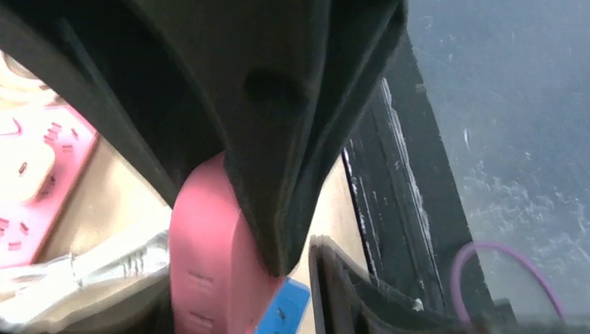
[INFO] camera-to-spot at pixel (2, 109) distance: 32.1 centimetres
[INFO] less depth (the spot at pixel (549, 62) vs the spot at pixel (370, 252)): the spot at pixel (370, 252)
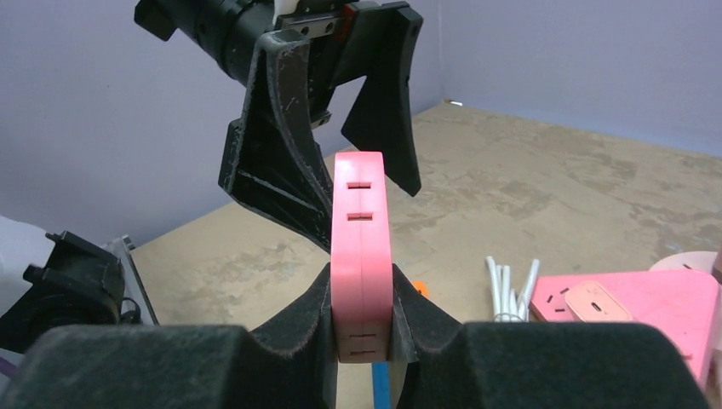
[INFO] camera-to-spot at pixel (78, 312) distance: 26.2 centimetres
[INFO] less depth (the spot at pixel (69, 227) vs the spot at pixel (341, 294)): the spot at pixel (341, 294)
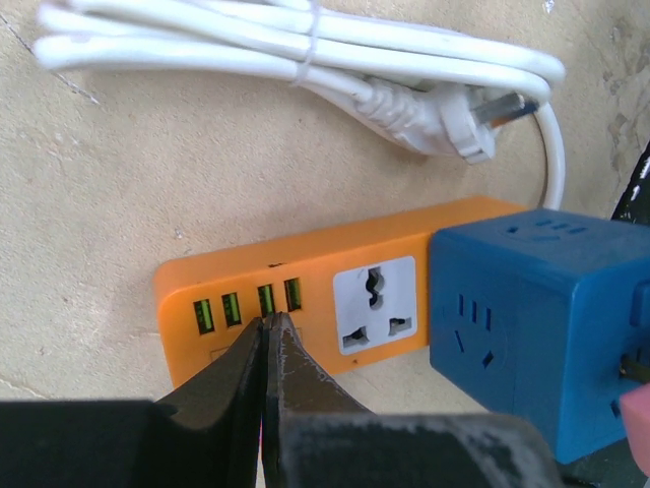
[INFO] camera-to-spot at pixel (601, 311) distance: 11.7 centimetres
